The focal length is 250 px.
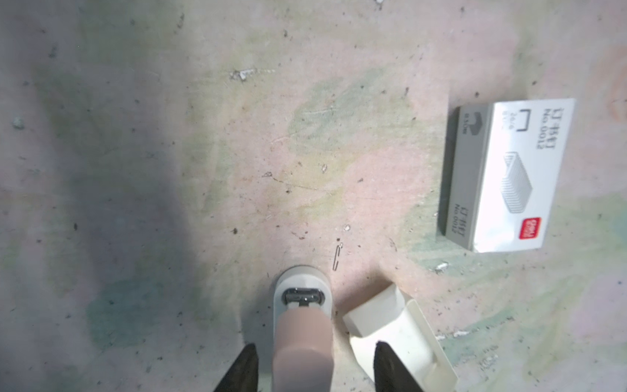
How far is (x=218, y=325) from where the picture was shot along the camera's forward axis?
125 mm

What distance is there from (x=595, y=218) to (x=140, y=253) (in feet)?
0.702

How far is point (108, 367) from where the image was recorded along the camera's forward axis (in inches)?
5.07

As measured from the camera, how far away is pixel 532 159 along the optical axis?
9.4 centimetres

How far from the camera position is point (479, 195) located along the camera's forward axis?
97 millimetres

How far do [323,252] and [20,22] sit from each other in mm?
138

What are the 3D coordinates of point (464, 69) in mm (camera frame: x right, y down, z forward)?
(60, -46, 101)

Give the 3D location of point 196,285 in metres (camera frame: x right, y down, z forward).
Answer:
(-0.057, 0.041, 0.119)

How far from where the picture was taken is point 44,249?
0.112 metres

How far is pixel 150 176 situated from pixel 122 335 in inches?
3.20

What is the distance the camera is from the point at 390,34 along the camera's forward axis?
97mm

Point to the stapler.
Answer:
(302, 314)

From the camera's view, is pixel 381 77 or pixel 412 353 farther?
pixel 412 353

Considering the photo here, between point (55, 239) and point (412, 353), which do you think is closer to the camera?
point (55, 239)

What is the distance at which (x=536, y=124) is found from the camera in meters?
0.091

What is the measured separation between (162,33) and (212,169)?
0.158ft

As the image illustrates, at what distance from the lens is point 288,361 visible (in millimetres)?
84

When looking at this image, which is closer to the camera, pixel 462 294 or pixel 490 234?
pixel 490 234
